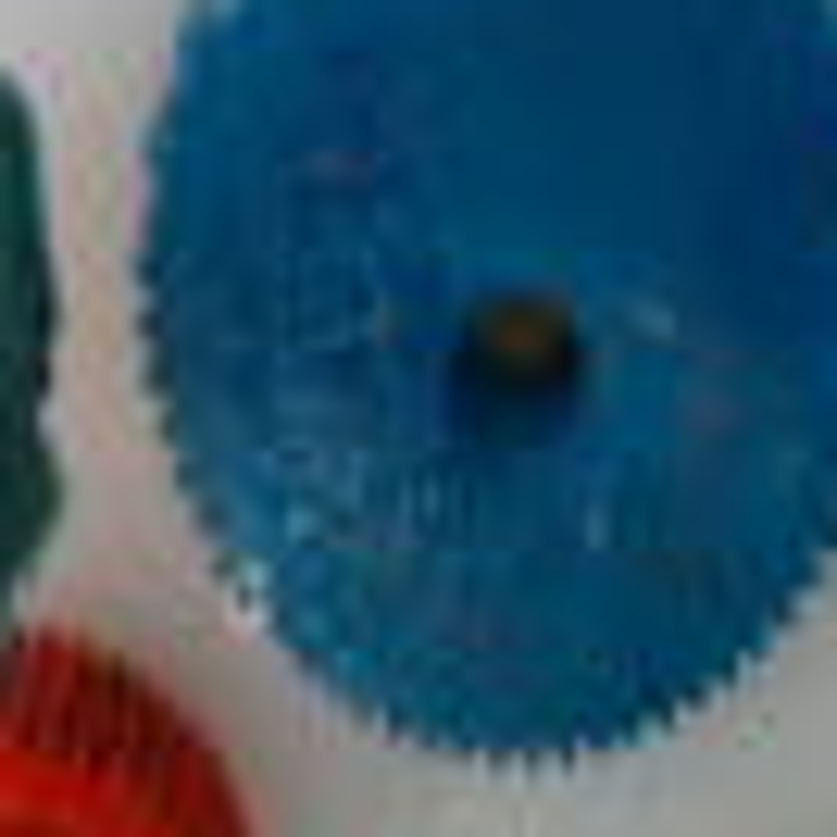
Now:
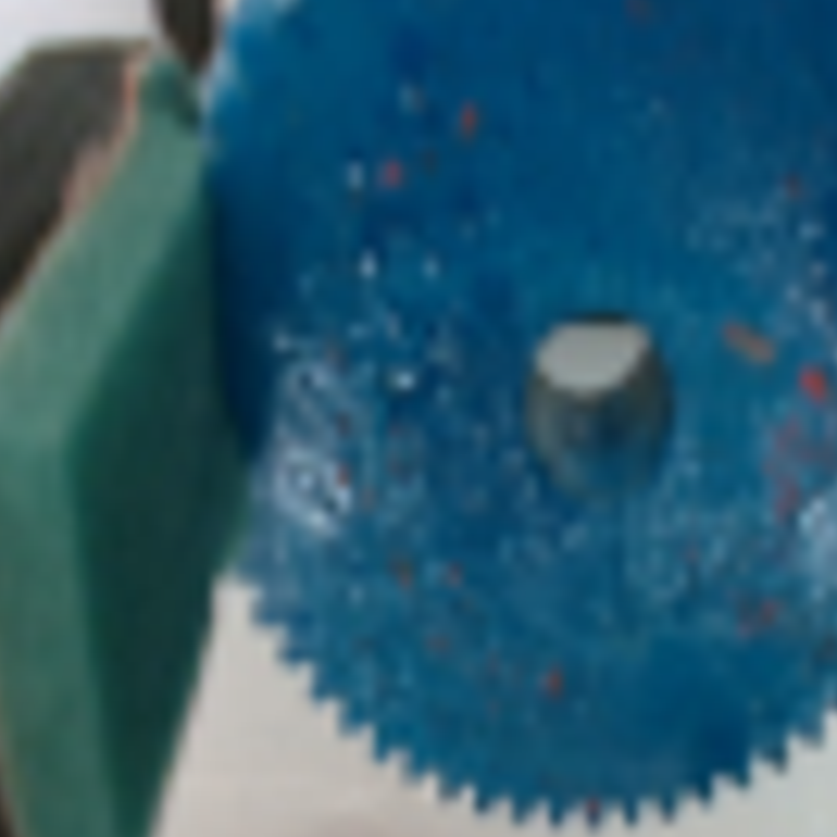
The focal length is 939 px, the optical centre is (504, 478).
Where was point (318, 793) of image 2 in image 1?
hidden
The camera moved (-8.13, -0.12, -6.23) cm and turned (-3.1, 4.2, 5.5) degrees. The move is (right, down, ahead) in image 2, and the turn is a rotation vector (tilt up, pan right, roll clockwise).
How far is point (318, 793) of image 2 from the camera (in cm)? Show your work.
In image 1: hidden, so can't triangulate
Estimated depth ~ 41.8 cm
